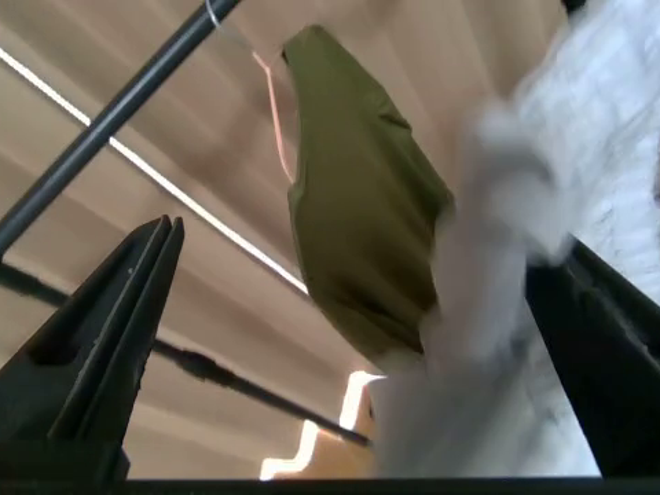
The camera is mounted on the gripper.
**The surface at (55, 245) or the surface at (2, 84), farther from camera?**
surface at (55, 245)

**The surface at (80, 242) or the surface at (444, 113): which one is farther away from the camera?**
surface at (444, 113)

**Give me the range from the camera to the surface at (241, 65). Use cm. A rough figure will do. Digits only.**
64

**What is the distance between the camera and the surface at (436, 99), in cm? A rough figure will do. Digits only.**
87

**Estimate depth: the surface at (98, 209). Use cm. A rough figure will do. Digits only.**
63

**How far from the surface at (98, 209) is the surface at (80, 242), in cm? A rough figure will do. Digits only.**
6

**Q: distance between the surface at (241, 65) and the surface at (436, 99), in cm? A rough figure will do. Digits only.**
41

